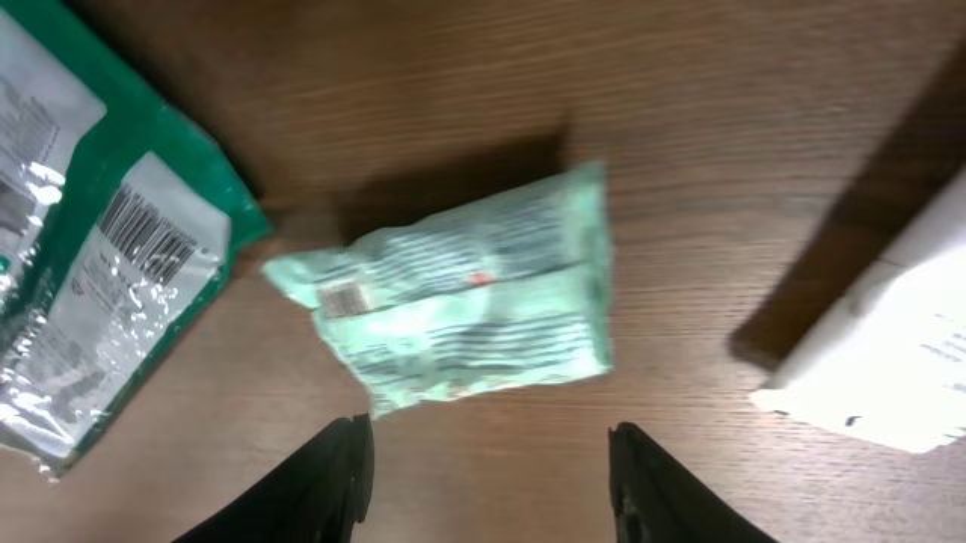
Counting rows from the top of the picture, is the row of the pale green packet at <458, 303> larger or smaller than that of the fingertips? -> Smaller.
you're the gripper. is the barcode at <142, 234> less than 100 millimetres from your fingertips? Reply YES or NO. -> NO.
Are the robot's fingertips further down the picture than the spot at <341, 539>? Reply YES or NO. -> NO.
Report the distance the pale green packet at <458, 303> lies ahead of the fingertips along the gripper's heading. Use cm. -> 6.8
